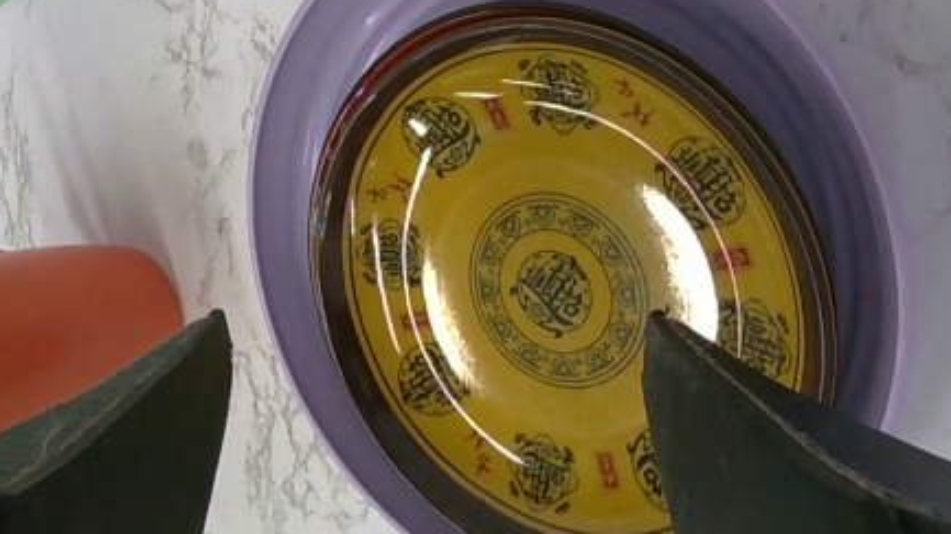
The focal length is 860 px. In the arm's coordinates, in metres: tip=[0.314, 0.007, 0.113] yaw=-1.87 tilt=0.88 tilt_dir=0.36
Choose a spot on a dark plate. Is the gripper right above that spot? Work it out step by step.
Dark plate: pixel (561, 284)
Spot straight below the gripper: (638, 245)
Gap right in the picture ≈ -0.022 m
Gap up in the picture ≈ -0.014 m
Picture right, in the arm's axes = (cos(yaw), sin(yaw)) = (cos(-1.87), sin(-1.87)) = (-0.295, -0.956)
Picture up, in the arm's axes = (-sin(yaw), cos(yaw)) = (0.956, -0.295)
Move = gap right · picture right + gap up · picture up = -0.022 · (-0.295, -0.956) + (-0.014) · (0.956, -0.295) = (-0.007, 0.025) m
New position = tip + move = (0.314, 0.007) + (-0.007, 0.025) = (0.307, 0.032) m
Length of the move = √((-0.007)² + 0.025²) = 0.026 m
Lined up (within 0.02 m)? 0.026 ≥ 0.02, so no
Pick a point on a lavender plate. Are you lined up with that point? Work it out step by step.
Lavender plate: pixel (297, 174)
Spot straight below the gripper: (638, 245)
Gap right in the picture ≈ -0.118 m
Gap up in the picture ≈ 0.007 m
Picture right, in the arm's axes = (cos(yaw), sin(yaw)) = (cos(-1.87), sin(-1.87)) = (-0.295, -0.956)
Picture up, in the arm's axes = (-sin(yaw), cos(yaw)) = (0.956, -0.295)
Move = gap right · picture right + gap up · picture up = -0.118 · (-0.295, -0.956) + 0.007 · (0.956, -0.295) = (0.042, 0.111) m
New position = tip + move = (0.314, 0.007) + (0.042, 0.111) = (0.356, 0.118) m
Length of the move = √(0.042² + 0.111²) = 0.119 m
Lined up (within 0.02 m)? 0.119 ≥ 0.02, so no
